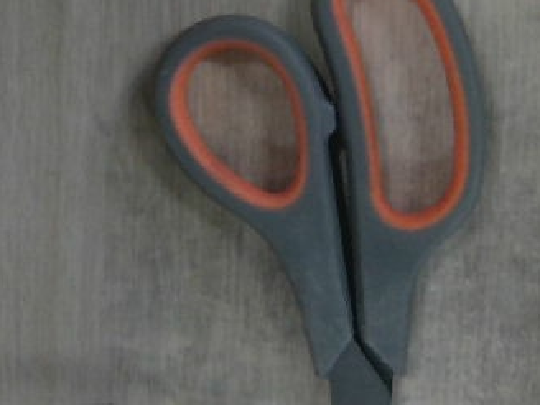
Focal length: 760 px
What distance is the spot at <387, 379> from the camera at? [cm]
19.8

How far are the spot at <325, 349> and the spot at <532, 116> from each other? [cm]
7.8

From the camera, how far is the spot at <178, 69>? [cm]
18.6

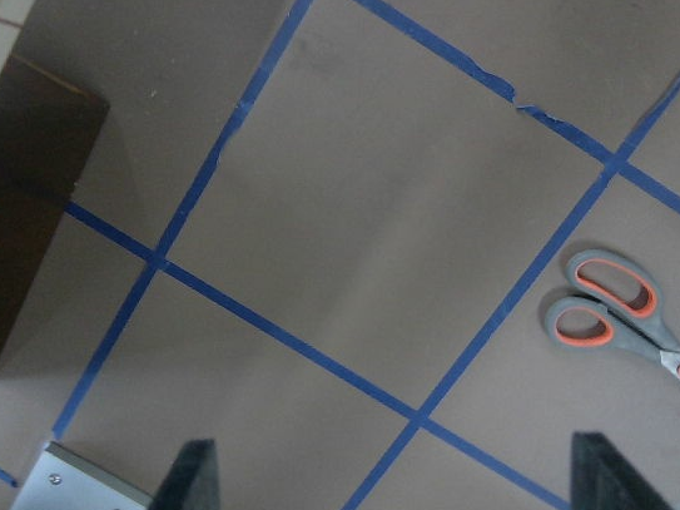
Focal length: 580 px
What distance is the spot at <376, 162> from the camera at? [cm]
41.0

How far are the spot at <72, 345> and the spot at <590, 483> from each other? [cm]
43.2

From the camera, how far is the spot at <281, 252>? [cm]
43.4

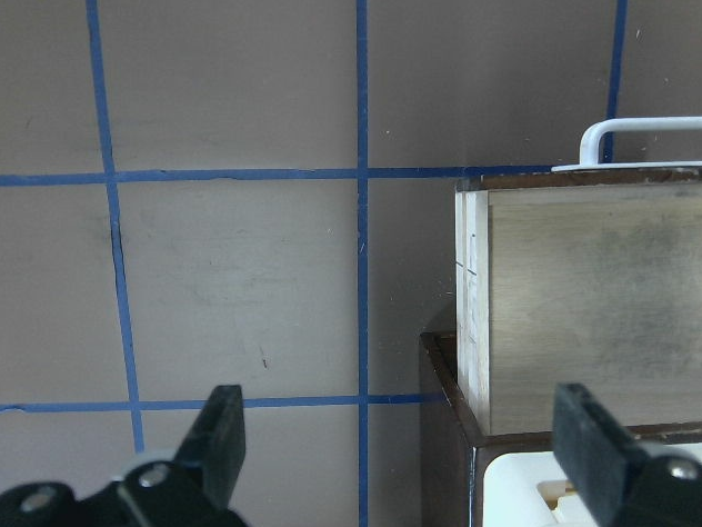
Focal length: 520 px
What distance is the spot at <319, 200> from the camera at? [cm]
50.4

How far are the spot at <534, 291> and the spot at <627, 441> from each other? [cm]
30.5

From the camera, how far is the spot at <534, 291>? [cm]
40.1

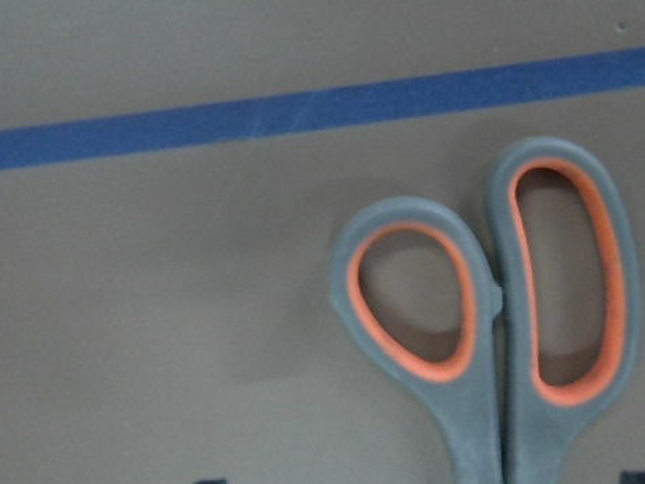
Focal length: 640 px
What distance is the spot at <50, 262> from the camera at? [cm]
17.4

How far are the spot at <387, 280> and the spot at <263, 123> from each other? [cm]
5.2

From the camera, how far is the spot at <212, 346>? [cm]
17.5

